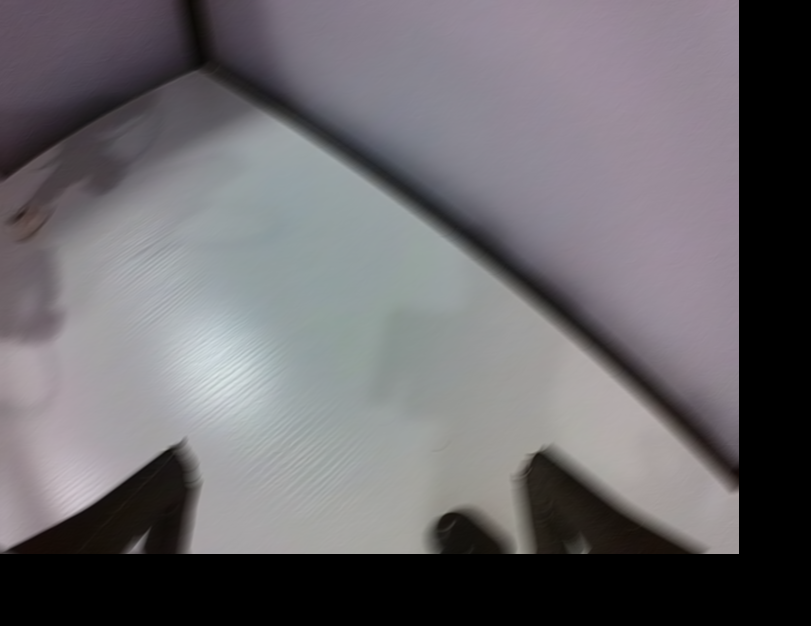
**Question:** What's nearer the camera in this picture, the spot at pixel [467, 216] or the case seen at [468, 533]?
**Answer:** The case seen at [468, 533]

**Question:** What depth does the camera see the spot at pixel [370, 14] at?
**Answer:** ~0.344 meters

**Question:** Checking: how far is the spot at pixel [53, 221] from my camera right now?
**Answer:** ~0.412 meters

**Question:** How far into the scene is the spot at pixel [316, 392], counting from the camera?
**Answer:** ~0.312 meters

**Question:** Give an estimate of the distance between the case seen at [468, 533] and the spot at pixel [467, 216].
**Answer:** ~0.321 meters

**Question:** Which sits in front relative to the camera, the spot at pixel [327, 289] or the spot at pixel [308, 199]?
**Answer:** The spot at pixel [327, 289]

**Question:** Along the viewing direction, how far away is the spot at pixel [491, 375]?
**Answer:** ~0.323 meters

